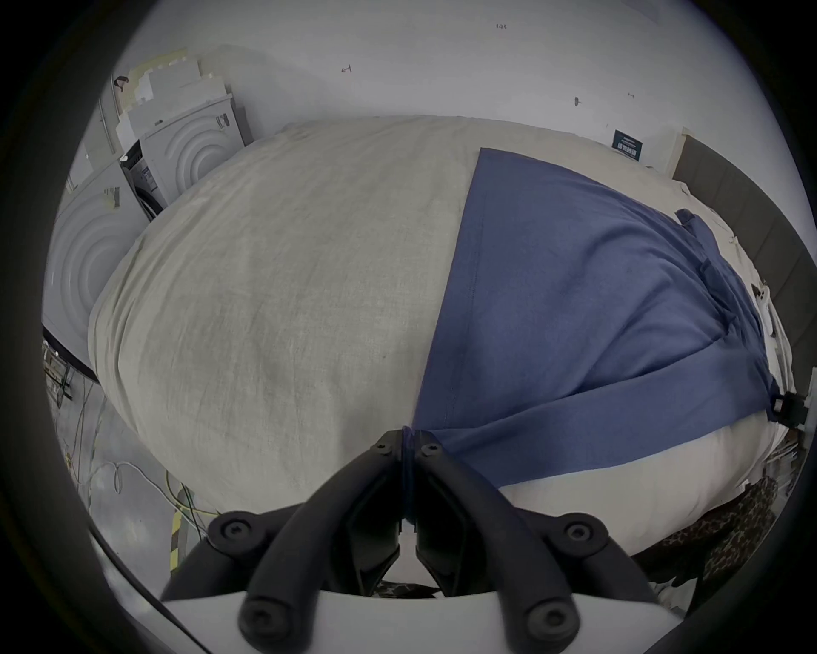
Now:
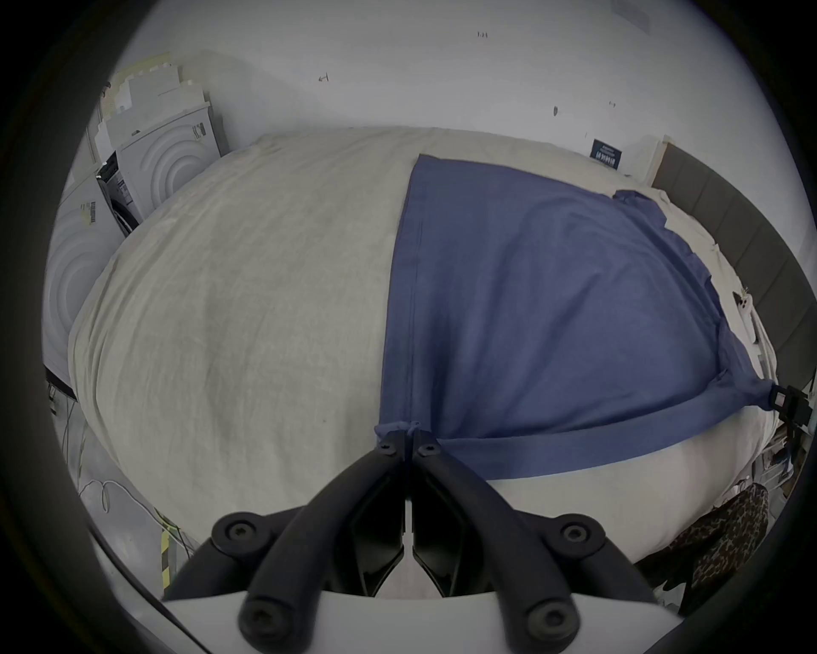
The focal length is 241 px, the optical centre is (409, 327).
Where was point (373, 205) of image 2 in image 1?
[414, 177]
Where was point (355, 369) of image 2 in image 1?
[413, 309]
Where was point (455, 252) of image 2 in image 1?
[498, 217]
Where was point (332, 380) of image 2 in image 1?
[390, 320]
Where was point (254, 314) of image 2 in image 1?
[304, 266]
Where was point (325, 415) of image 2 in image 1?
[385, 352]
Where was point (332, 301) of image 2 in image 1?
[385, 253]
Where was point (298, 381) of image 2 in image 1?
[354, 321]
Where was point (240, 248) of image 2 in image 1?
[283, 214]
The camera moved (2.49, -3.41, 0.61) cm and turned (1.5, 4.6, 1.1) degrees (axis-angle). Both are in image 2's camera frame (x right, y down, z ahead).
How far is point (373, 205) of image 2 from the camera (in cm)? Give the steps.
Match in image 1: (414, 177)
Lens distortion: too large to triangulate
Depth: about 26.8 cm
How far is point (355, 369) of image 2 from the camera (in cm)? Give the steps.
Match in image 1: (413, 309)
Lens distortion: small
Corrected for the turn = (413, 309) rotated by (-1.5, -4.6, -1.1) degrees = (393, 315)
Parallax in y = 315 - 369 = -54 px
Pixels from centre = 315 - 327 = -12 px
Depth = (focal length * move down - pixels from centre * move ahead) / parallax = (241 * (-3.41) - (-12) * 0.61) / (-54) = (-821.81 - (-7.32)) / (-54) = -814.49 / (-54) = 15.1 cm
